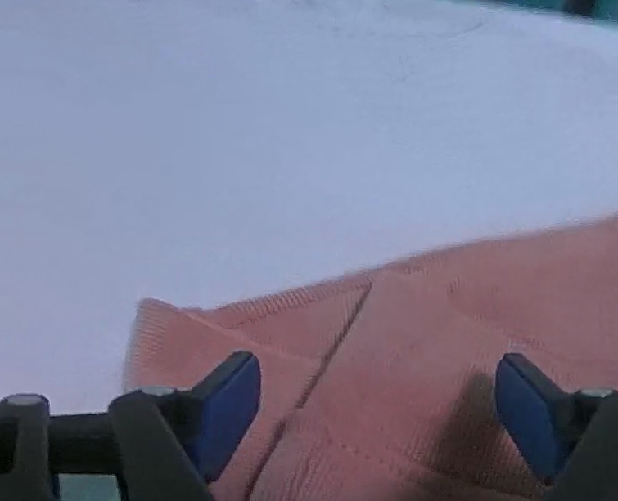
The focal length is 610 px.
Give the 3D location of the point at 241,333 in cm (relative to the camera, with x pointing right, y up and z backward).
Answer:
(-2.0, -2.4, -17.7)

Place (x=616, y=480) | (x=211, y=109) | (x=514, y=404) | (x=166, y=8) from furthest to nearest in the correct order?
(x=166, y=8) → (x=211, y=109) → (x=514, y=404) → (x=616, y=480)

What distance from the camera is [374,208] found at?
9.63 inches

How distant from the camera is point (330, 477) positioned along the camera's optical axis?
5.60 inches

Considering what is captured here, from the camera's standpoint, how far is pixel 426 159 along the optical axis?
26.6 cm

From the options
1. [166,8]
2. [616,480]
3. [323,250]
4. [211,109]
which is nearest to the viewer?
[616,480]

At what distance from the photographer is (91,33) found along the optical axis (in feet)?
1.045

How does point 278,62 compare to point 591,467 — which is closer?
point 591,467

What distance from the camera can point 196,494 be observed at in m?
0.073

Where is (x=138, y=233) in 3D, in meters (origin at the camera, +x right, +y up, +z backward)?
(-0.065, 0.006, -0.225)

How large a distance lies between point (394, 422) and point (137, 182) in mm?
150

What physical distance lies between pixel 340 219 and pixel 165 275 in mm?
72

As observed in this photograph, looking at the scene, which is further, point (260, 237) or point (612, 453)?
point (260, 237)

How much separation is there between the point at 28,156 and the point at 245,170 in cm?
9.9

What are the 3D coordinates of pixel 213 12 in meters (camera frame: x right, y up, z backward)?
(-0.060, 0.141, -0.342)

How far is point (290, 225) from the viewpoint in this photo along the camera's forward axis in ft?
0.775

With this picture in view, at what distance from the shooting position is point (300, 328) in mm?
178

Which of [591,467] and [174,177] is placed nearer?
[591,467]

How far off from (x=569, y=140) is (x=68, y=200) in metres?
0.234

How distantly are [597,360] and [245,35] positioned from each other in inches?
10.01

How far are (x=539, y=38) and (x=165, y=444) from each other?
342mm

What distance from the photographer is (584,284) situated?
0.201m

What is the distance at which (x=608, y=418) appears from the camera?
0.285ft
